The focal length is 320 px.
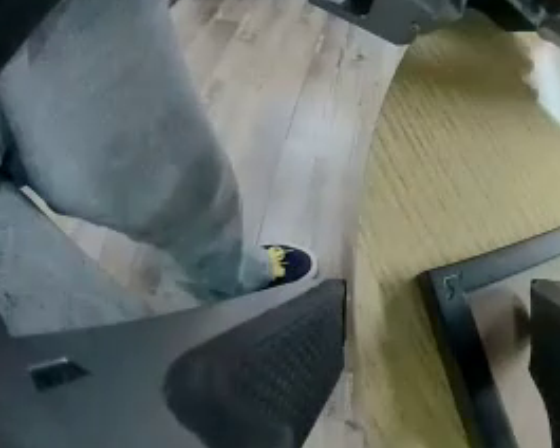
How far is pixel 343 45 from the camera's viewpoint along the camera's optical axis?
1092mm

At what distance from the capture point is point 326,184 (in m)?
0.959

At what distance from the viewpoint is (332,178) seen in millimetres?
961

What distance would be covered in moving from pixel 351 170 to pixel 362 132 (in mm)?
142

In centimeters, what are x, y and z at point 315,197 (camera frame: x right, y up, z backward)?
(10.1, 7.4, -95.5)

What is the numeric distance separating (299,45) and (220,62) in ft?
0.960

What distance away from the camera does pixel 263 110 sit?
105.2 centimetres

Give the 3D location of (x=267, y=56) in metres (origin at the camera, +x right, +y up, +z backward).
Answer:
(-0.082, 0.592, -1.114)

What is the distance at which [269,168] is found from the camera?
100.0cm

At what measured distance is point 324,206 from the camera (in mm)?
946

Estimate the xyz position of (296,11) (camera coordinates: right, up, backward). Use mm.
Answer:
(6, 841, -1160)

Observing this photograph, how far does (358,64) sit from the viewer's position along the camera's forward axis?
3.481 feet

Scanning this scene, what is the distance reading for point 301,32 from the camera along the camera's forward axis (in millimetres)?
1126

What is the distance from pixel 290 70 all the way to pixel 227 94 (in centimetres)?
23.2

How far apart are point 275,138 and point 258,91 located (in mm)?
192

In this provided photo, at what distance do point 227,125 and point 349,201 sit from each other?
1.510 ft

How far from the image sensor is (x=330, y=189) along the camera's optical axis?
95.4 centimetres
